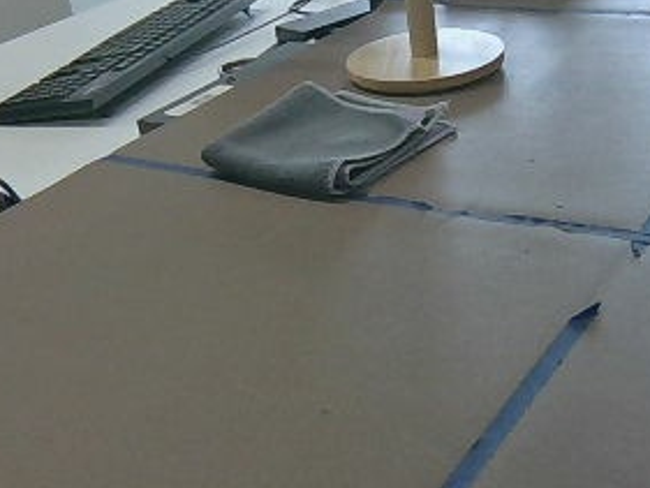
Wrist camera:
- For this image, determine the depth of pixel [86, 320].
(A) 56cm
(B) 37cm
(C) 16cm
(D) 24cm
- A
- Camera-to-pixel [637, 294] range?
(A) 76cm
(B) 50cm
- B
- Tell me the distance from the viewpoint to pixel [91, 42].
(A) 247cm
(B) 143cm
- B
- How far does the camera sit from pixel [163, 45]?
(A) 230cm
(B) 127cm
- B
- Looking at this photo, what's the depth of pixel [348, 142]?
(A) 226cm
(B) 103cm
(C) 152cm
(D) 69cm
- D
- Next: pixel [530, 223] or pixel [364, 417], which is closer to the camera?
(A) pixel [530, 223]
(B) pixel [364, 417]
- B
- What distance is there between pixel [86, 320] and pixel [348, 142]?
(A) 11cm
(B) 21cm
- B
